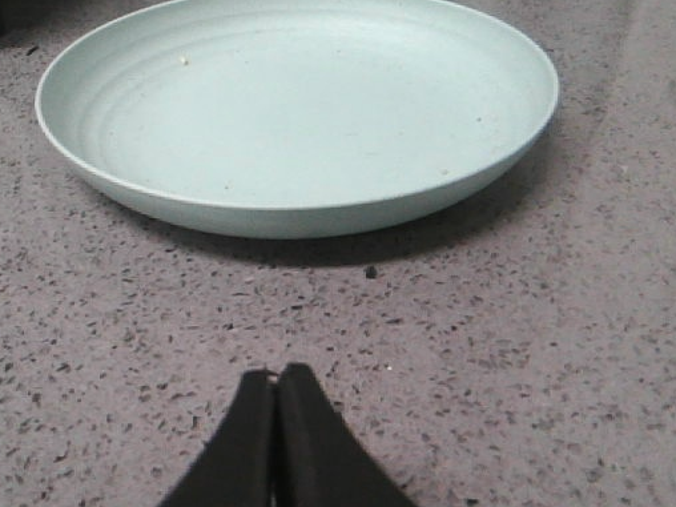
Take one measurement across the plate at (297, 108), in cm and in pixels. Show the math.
Actual size ≈ 18.6 cm
Edge pixels: (38, 124), (558, 98)
Size in pixels = √((558 - 38)² + (124 - 98)²) = 521 px
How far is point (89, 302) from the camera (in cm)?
19.9
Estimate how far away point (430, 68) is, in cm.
30.8
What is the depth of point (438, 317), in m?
0.189
